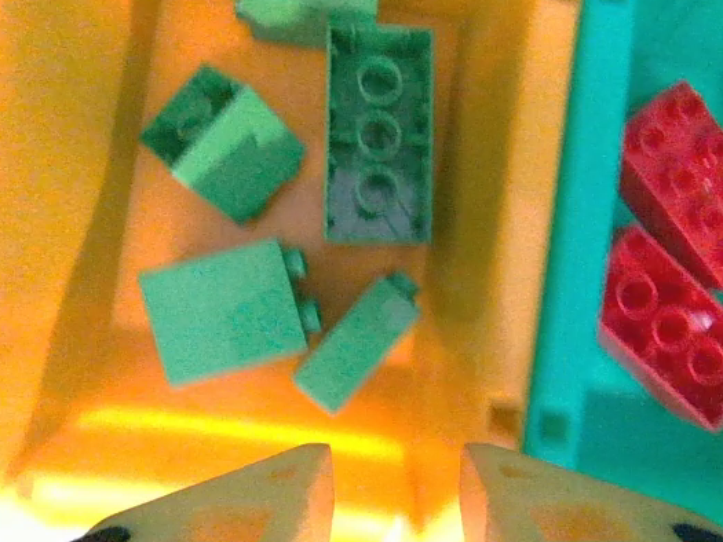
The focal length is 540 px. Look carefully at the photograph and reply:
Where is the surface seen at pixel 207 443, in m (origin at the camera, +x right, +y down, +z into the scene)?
(-0.045, 0.050, 0.159)

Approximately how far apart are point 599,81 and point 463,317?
5.8 centimetres

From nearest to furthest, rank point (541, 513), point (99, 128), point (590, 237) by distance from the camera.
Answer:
point (541, 513) → point (590, 237) → point (99, 128)

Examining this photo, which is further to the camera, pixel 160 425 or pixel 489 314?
pixel 160 425

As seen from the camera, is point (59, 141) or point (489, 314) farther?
point (59, 141)

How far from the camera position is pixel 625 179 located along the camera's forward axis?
16.6 cm

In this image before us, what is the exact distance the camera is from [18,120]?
0.123 meters

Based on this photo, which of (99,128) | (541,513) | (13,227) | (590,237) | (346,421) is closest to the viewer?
(541,513)

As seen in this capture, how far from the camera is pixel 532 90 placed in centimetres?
10.5

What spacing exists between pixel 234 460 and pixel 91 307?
0.204 ft

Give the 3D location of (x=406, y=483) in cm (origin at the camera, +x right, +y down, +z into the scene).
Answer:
(1.3, 6.1, 15.3)

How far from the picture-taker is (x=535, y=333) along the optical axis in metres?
0.104

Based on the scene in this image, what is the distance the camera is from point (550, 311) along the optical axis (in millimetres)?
104

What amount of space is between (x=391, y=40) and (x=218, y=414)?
125 mm

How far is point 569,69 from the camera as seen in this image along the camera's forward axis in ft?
0.344

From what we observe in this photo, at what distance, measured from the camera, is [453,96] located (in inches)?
6.52

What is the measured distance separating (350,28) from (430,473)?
12.3 centimetres

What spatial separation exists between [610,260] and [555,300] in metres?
0.066

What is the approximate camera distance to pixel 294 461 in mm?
83

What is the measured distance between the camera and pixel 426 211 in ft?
0.505

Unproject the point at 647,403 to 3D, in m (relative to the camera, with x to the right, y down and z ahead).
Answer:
(0.100, 0.047, 0.183)

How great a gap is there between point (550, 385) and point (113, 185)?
13.5 centimetres

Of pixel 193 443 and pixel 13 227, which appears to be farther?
pixel 193 443
